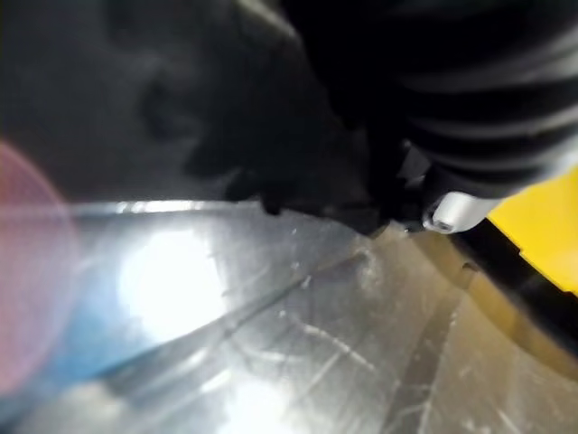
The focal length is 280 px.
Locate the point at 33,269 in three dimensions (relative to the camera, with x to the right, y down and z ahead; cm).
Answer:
(-6.0, 0.9, 6.5)

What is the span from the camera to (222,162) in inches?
2.79

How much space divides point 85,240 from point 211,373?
0.051 m

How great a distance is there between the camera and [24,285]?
0.064 metres

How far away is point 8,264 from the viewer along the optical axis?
2.45 inches

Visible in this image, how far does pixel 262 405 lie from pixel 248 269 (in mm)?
46

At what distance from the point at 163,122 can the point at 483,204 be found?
0.091m

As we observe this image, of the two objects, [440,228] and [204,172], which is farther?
[440,228]

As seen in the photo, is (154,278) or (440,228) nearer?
(154,278)

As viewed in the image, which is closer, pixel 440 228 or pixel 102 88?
pixel 102 88

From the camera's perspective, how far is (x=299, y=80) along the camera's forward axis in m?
0.104

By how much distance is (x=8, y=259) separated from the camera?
0.204 ft

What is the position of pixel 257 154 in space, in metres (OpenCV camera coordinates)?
(-0.010, -0.021, 0.076)

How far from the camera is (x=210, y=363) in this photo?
0.253ft

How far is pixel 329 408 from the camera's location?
4.02 inches

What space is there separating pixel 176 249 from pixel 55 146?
3.3cm

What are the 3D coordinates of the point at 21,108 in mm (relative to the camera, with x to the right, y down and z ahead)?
(-58, -27, 60)

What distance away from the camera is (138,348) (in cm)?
5.7

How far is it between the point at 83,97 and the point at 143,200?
0.029 meters

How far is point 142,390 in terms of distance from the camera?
6.4 centimetres

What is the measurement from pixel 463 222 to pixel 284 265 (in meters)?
0.064
